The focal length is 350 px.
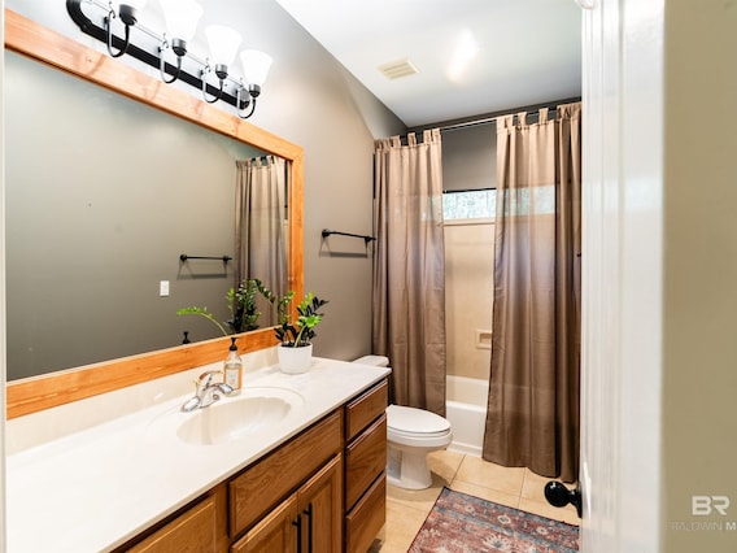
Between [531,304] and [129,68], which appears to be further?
[531,304]

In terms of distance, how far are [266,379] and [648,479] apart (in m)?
1.57

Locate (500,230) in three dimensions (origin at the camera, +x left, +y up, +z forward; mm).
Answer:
(-954, 335, 2532)

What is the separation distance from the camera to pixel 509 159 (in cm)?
251

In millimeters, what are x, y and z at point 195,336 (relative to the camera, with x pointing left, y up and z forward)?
(723, -251, 1428)

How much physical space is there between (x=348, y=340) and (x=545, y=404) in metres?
1.42

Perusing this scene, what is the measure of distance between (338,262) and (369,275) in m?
0.48

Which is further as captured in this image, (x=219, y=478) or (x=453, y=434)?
(x=453, y=434)

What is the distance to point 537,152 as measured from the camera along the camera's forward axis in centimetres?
242

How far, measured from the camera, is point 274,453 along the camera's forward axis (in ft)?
3.40

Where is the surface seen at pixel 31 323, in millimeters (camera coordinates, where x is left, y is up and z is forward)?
(968, -136, 977)

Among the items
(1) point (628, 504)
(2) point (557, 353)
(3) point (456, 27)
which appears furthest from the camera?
(2) point (557, 353)

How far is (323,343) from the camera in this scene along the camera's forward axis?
7.32 ft

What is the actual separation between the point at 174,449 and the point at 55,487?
0.82 ft

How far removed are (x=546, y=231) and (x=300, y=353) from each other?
1.83 m

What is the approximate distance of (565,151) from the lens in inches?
92.0

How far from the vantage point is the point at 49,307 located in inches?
40.0

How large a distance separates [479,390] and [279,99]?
2.78 meters

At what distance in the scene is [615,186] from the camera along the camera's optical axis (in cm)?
34

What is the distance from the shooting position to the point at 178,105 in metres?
1.34

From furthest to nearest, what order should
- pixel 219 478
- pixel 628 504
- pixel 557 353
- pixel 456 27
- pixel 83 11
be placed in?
1. pixel 557 353
2. pixel 456 27
3. pixel 83 11
4. pixel 219 478
5. pixel 628 504

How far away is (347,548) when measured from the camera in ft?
4.64

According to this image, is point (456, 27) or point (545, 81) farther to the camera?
point (545, 81)
